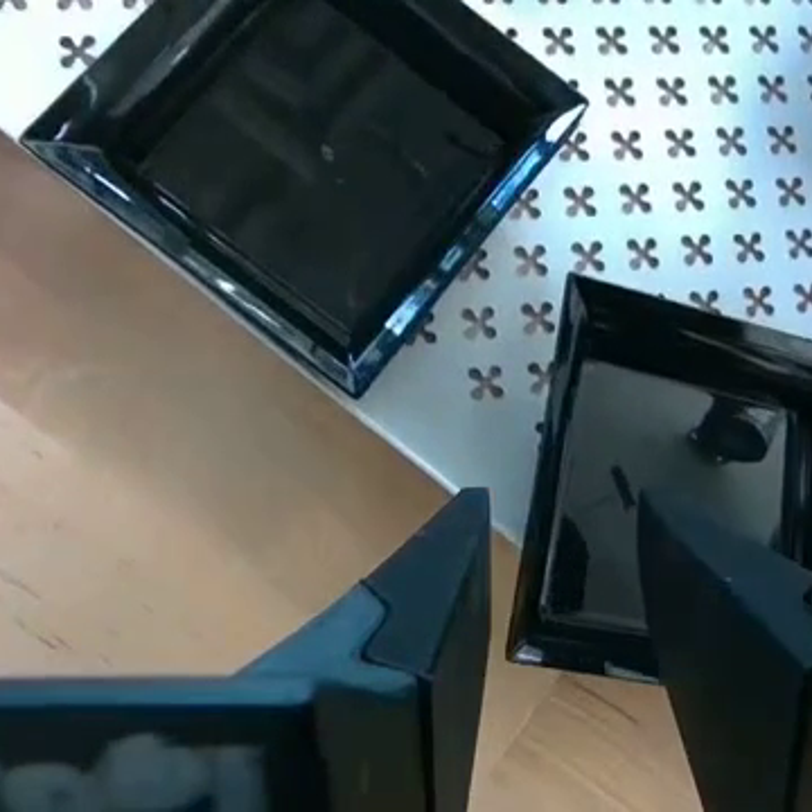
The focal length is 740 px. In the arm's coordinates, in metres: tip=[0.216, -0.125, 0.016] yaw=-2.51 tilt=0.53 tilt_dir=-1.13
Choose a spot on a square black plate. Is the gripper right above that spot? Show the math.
Square black plate: pixel (312, 138)
Spot straight below the gripper: (558, 526)
Gap right in the picture ≈ -0.044 m
Gap up in the picture ≈ 0.065 m
Picture right, in the arm's axes = (cos(yaw), sin(yaw)) = (cos(-2.51), sin(-2.51)) = (-0.807, -0.590)
Picture up, in the arm's axes = (-sin(yaw), cos(yaw)) = (0.590, -0.807)
Move = gap right × picture right + gap up × picture up = -0.044 × (-0.807, -0.590) + 0.065 × (0.590, -0.807) = (0.074, -0.026) m
New position = tip + move = (0.216, -0.125) + (0.074, -0.026) = (0.290, -0.151) m
Length of the move = √(0.074² + (-0.026)²) = 0.078 m
Lined up (within 0.02 m)? 0.078 ≥ 0.02, so no
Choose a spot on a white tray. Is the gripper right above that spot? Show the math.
White tray: pixel (743, 75)
Spot straight below the gripper: (558, 526)
Gap right in the picture ≈ 0.040 m
Gap up in the picture ≈ 0.092 m
Picture right, in the arm's axes = (cos(yaw), sin(yaw)) = (cos(-2.51), sin(-2.51)) = (-0.807, -0.590)
Picture up, in the arm's axes = (-sin(yaw), cos(yaw)) = (0.590, -0.807)
Move = gap right × picture right + gap up × picture up = 0.040 × (-0.807, -0.590) + 0.092 × (0.590, -0.807) = (0.022, -0.098) m
New position = tip + move = (0.216, -0.125) + (0.022, -0.098) = (0.238, -0.223) m
Length of the move = √(0.022² + (-0.098)²) = 0.100 m
Lined up (within 0.02 m)? 0.100 ≥ 0.02, so no
